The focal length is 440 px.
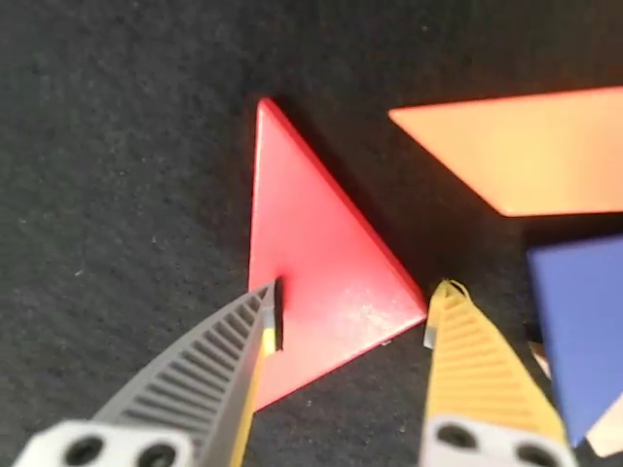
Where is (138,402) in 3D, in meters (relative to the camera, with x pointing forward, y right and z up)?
(0.083, -0.032, -0.032)

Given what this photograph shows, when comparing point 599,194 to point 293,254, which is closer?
point 599,194

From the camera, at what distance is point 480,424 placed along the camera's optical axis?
0.242 ft

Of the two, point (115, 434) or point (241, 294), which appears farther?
point (241, 294)

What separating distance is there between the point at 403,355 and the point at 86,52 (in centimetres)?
11.6

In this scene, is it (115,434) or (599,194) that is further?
(599,194)

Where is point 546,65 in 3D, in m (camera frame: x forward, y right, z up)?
(0.093, 0.050, 0.035)

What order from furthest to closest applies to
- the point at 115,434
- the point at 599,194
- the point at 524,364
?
the point at 524,364, the point at 599,194, the point at 115,434

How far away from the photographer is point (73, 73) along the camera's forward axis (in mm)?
114

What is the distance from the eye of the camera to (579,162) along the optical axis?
0.09 m

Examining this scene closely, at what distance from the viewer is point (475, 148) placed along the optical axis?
0.314 ft

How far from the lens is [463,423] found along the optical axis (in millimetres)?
74

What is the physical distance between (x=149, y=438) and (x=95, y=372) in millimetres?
93

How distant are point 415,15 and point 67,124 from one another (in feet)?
0.30

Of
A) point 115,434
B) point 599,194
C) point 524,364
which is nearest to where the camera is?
point 115,434

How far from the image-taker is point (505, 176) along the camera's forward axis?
0.316ft

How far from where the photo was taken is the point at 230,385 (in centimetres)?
8.8

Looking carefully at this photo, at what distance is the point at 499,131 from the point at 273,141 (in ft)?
0.17

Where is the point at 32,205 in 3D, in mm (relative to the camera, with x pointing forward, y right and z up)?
(131, -82, 8)

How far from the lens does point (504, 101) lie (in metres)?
0.09

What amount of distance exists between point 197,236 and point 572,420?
108mm

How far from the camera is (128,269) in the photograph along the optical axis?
0.13 meters

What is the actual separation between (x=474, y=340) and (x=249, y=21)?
0.290 ft
